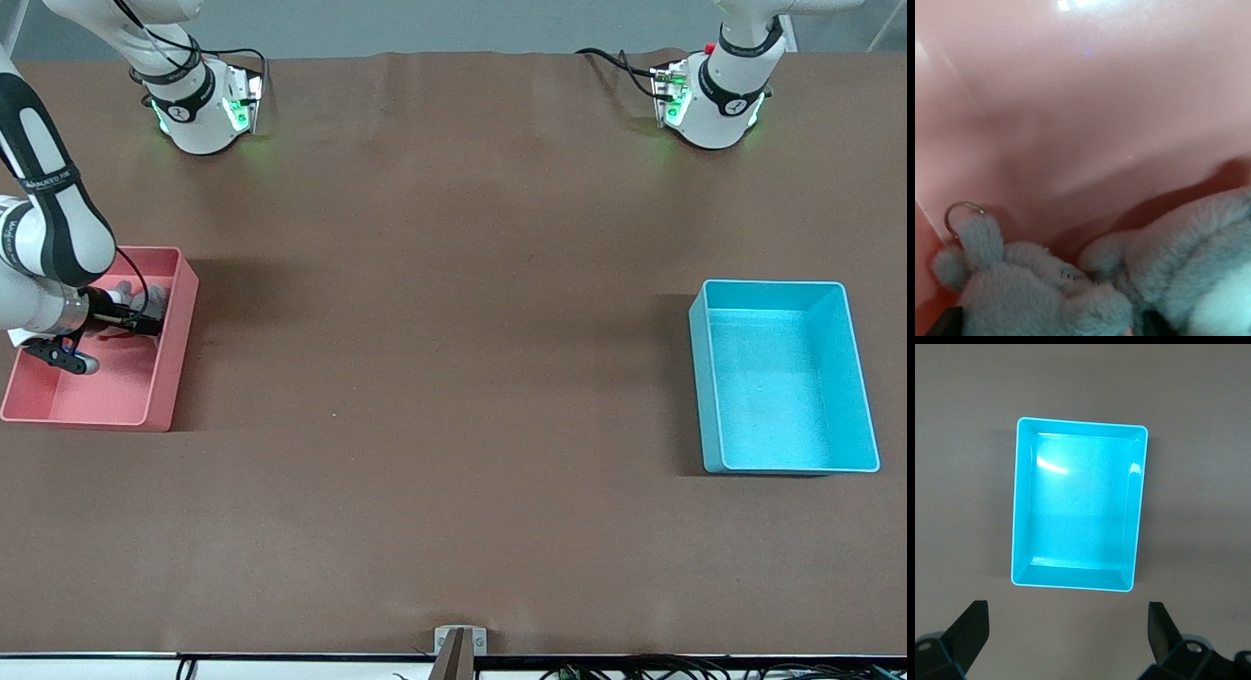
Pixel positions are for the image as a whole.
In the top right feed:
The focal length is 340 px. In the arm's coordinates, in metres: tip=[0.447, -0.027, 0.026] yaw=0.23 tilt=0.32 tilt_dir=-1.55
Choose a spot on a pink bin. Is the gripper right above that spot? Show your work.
Pink bin: at (1056, 83)
Where the gripper would land: (1054, 315)
Error right in the image ≈ 0.001 m
Error up in the image ≈ 0.104 m
Image right, in the arm's axes = (cos(yaw), sin(yaw)) = (cos(0.23), sin(0.23)) = (0.974, 0.228)
Image up, in the arm's axes = (-sin(yaw), cos(yaw)) = (-0.228, 0.974)
Move = error right × image right + error up × image up = 0.001 × (0.974, 0.228) + 0.104 × (-0.228, 0.974) = (-0.023, 0.102) m
Target = tip + move = (0.447, -0.027) + (-0.023, 0.102) = (0.424, 0.075) m
Length of the move = √((-0.023)² + 0.102²) = 0.105 m
Lined up (within 0.02 m)? 0.105 ≥ 0.02, so no
